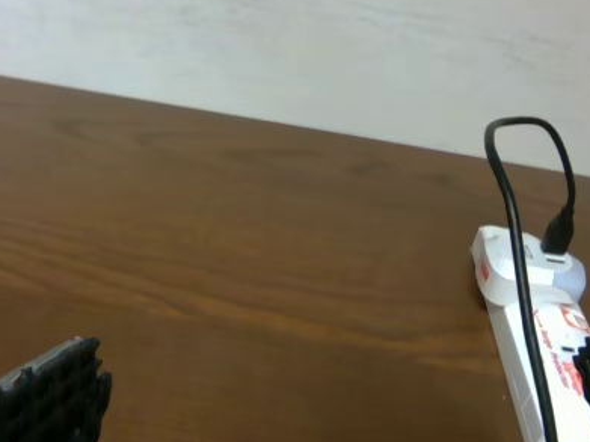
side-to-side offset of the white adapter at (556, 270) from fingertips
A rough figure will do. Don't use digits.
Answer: Right by one hundred fifty-two millimetres.
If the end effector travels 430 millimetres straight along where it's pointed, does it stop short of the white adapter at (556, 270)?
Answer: No.
